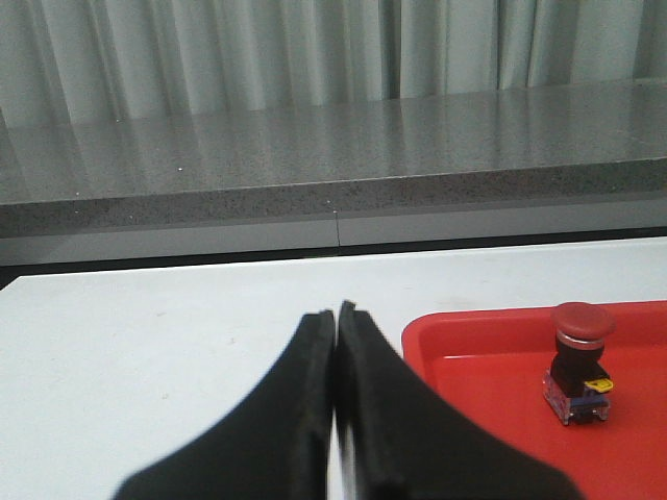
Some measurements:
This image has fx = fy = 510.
From the lens, the point at (193, 272) is about 24.8 inches away.
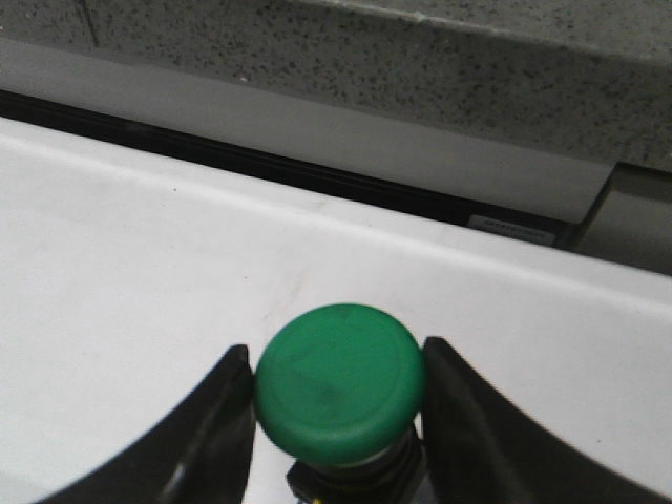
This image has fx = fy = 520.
From the lens, the point at (18, 294) is about 8.4 inches away.
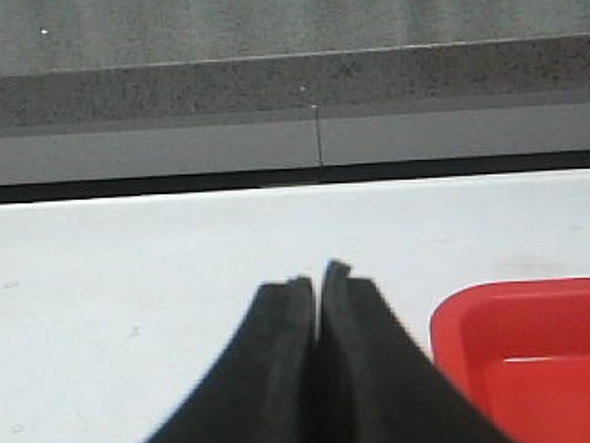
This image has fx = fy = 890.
From the lens, the point at (572, 60) is about 22.7 inches away.
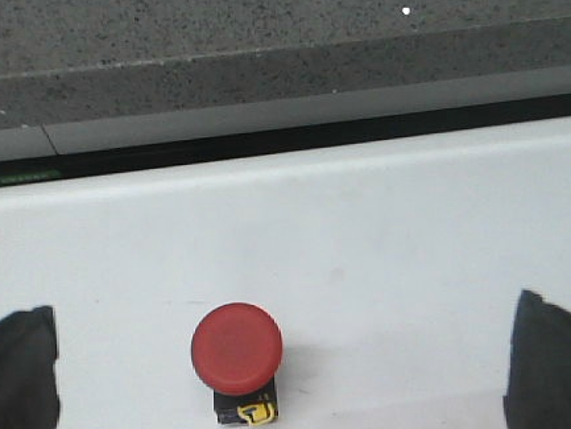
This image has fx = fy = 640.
From the lens, the point at (495, 156) is about 15.7 inches away.
